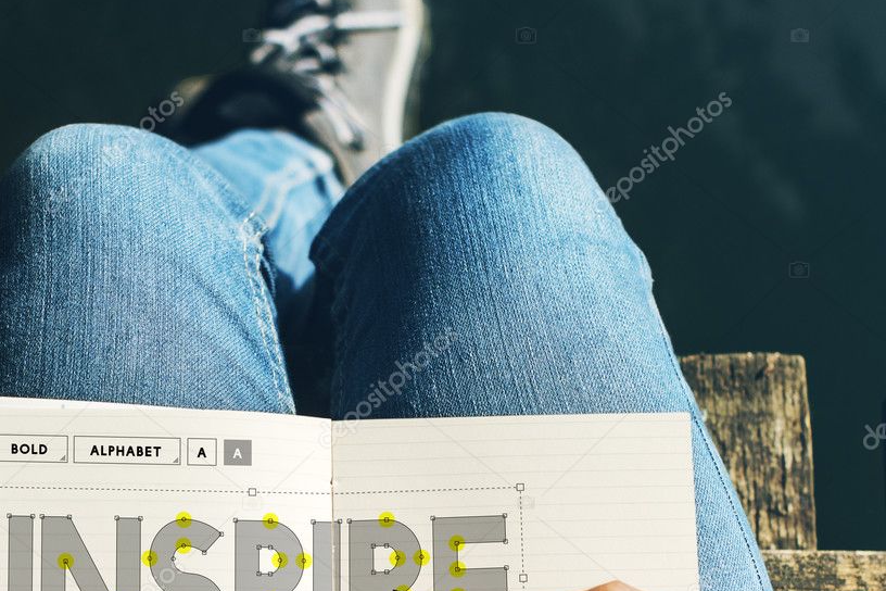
1. Could you figure out which of the gray sneaker @ (x=326, y=45) and the wooden plank @ (x=761, y=438) is farther away?
gray sneaker
2. how far apart the gray sneaker @ (x=326, y=45) and the wooden plank @ (x=761, y=438)
Use millimeters. Leave out the unit.
394
